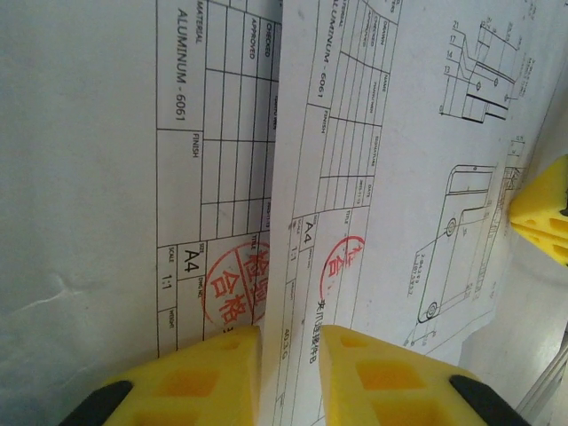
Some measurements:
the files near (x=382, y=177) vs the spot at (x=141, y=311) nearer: the spot at (x=141, y=311)
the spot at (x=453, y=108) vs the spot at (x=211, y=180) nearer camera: the spot at (x=211, y=180)
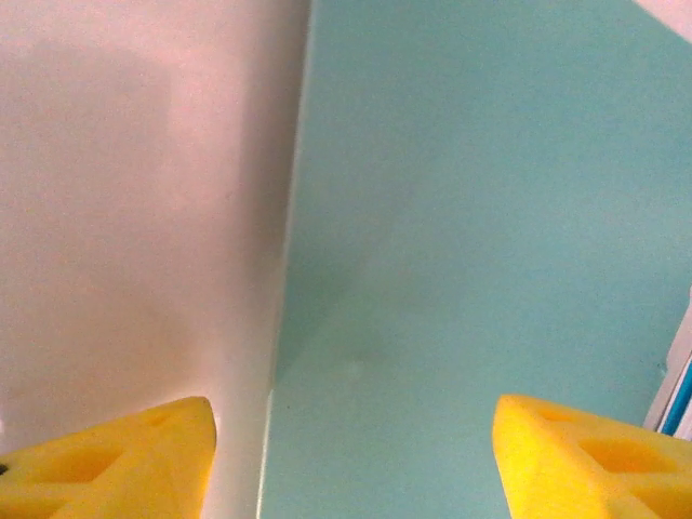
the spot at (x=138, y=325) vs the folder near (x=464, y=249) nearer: the spot at (x=138, y=325)
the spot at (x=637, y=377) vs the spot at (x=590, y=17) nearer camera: the spot at (x=590, y=17)
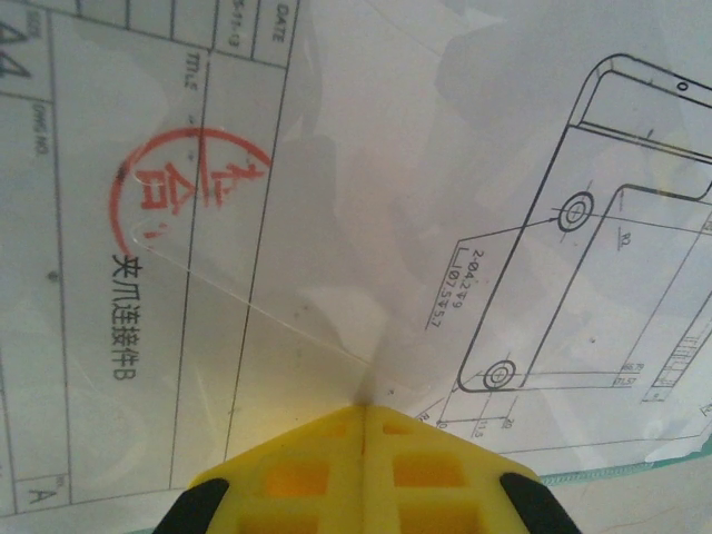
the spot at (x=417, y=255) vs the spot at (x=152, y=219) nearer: the spot at (x=152, y=219)
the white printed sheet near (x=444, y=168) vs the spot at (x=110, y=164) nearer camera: the spot at (x=110, y=164)
